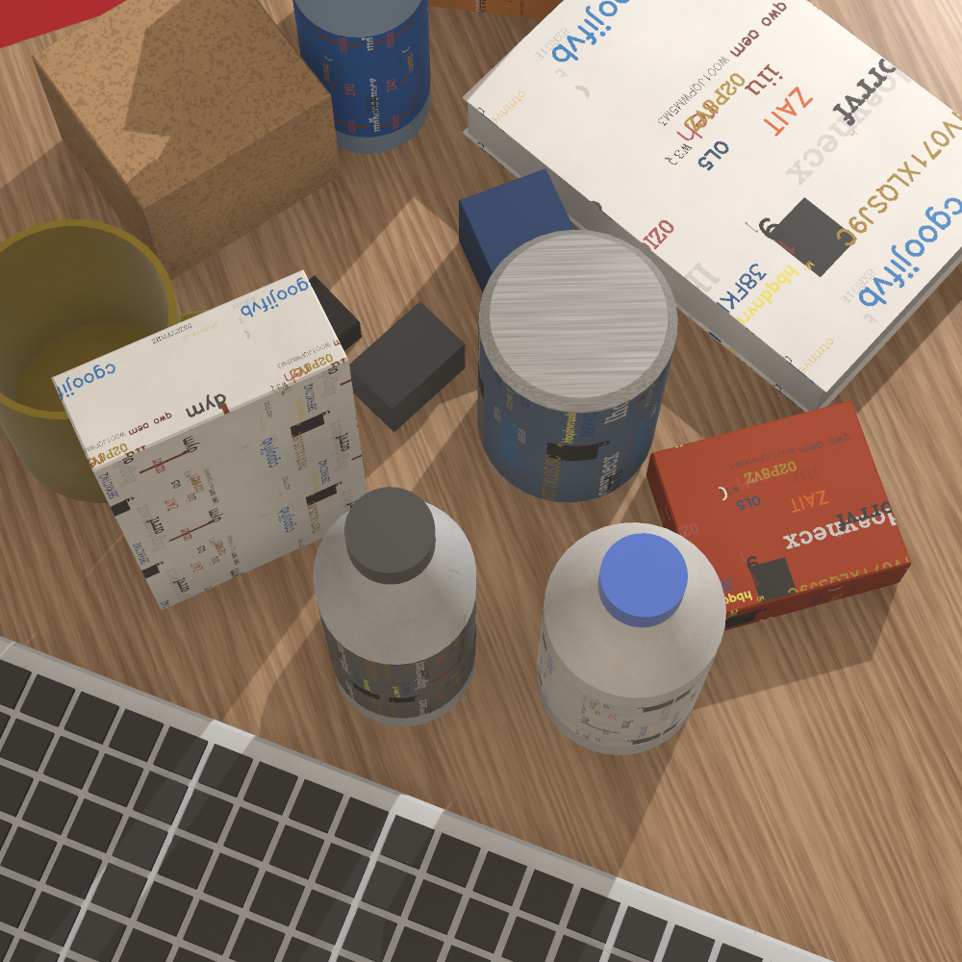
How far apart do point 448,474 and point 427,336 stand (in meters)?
0.058

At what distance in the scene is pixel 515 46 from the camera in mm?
913

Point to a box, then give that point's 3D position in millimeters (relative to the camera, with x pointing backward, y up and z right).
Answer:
(783, 512), at (-846, -12, 121)

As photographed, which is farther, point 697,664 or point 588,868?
point 588,868

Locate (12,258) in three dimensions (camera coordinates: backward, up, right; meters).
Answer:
(-0.819, 0.086, -0.181)

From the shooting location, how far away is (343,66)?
0.863 metres

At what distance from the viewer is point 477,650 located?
0.855 m

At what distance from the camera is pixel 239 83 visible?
0.861m

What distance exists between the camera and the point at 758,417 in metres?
0.889

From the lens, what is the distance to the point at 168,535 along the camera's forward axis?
787 mm

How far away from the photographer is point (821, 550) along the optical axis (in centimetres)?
84.1

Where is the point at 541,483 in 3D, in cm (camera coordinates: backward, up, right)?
(-85.4, -0.1, 2.4)

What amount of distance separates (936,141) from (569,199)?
6.17 inches

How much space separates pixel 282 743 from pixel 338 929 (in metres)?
0.081

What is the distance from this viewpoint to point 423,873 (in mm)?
811

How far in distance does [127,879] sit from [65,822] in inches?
1.32

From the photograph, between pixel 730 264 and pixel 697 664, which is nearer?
pixel 697 664

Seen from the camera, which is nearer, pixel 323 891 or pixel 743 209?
pixel 323 891
